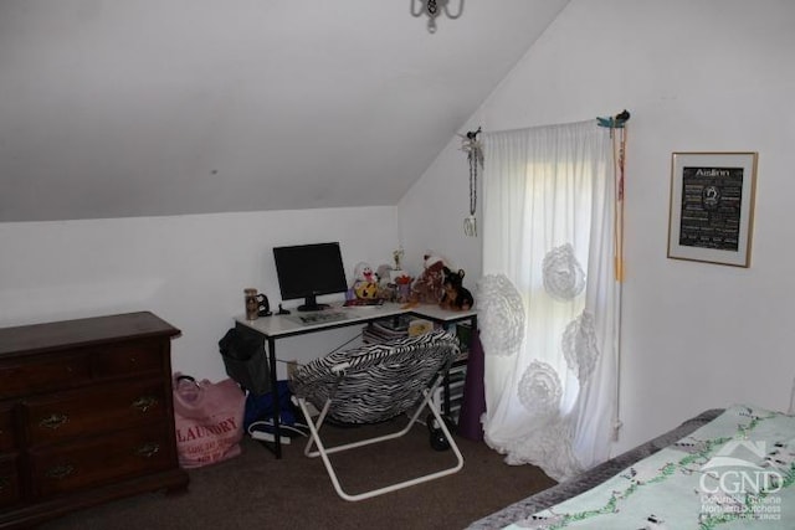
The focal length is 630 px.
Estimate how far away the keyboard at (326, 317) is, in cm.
379.3
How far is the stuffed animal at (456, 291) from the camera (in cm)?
392.8
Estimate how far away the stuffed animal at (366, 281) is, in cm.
430.1
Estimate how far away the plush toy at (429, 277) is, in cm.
414.5
